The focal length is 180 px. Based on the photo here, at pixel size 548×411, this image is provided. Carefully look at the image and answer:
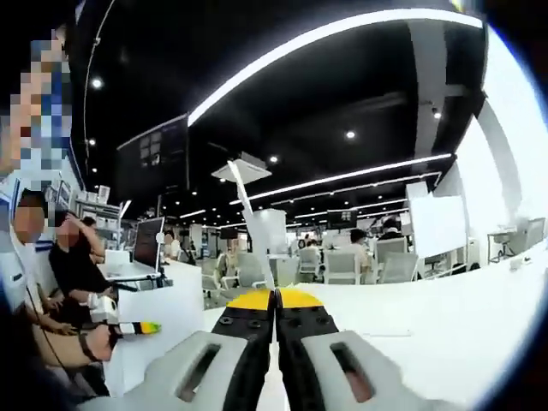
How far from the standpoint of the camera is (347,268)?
2.199m

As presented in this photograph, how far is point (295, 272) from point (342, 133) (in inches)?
113.60

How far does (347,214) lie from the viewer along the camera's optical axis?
9.809 ft

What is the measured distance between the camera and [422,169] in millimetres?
3868

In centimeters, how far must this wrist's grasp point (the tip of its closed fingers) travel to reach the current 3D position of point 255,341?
6.6

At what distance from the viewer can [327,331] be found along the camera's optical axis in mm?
68

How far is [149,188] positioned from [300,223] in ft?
19.819

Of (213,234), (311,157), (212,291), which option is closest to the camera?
(212,291)

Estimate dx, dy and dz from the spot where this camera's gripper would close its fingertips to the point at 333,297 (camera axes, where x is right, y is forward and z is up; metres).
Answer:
(0.276, 0.637, -0.382)

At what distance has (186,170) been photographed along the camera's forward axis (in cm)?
69.1

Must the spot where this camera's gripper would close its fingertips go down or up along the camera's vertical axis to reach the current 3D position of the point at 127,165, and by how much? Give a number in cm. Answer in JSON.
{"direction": "up", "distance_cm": 29.3}

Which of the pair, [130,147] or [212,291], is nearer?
[130,147]

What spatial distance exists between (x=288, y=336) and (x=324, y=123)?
307.1 cm

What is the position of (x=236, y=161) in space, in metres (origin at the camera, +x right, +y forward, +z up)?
(-0.680, 3.129, 0.838)

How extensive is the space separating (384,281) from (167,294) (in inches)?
52.42

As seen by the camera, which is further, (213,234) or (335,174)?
(213,234)

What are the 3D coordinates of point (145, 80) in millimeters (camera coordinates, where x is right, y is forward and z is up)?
(-1684, 1428, 1654)

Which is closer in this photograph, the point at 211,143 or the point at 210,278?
the point at 210,278

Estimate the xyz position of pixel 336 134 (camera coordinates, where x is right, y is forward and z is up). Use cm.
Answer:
(112.5, 291.9, 131.5)

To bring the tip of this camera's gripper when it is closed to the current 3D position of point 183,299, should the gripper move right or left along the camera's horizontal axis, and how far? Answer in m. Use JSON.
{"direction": "left", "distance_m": 0.240}

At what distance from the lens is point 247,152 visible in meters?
3.528

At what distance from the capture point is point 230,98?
2.109 meters

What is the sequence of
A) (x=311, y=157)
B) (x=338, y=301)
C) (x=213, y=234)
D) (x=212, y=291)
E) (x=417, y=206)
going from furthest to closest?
1. (x=213, y=234)
2. (x=311, y=157)
3. (x=212, y=291)
4. (x=417, y=206)
5. (x=338, y=301)

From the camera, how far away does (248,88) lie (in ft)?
6.457

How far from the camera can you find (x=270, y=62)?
124.7cm

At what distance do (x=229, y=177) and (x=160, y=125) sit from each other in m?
3.093

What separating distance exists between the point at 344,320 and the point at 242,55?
2393 millimetres
